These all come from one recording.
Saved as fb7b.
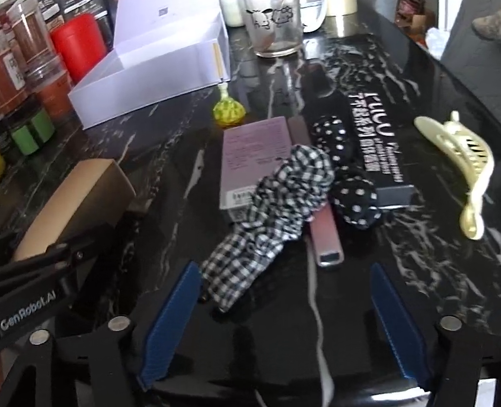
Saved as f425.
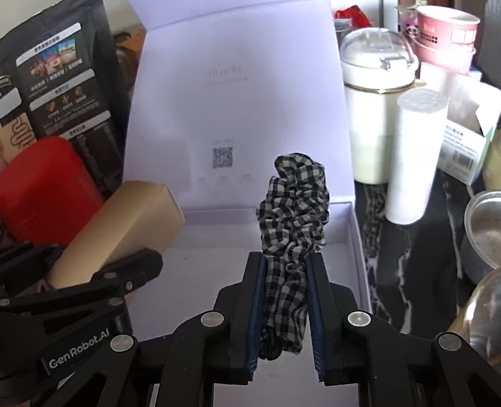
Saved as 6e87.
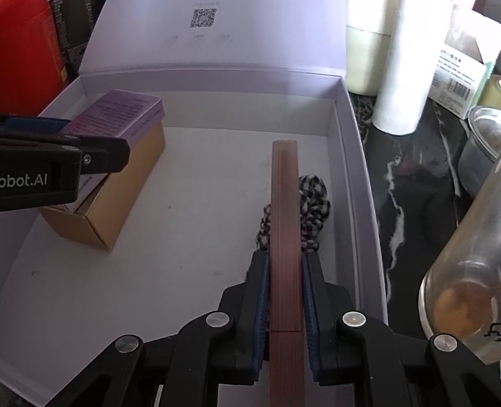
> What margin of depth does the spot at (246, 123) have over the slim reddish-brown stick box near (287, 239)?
approximately 10.7 centimeters
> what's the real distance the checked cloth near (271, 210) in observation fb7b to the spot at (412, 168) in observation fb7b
approximately 10.8 centimeters
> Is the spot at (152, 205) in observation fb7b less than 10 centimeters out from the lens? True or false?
false
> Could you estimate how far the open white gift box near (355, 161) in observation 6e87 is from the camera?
approximately 14.3 centimeters
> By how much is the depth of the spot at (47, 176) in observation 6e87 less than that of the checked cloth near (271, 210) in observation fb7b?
6.8 centimeters
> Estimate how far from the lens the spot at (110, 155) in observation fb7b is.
approximately 29.8 centimeters
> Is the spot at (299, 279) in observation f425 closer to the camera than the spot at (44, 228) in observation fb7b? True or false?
true
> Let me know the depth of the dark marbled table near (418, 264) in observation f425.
approximately 24.2 centimeters
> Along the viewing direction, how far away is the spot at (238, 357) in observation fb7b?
approximately 13.1 centimeters
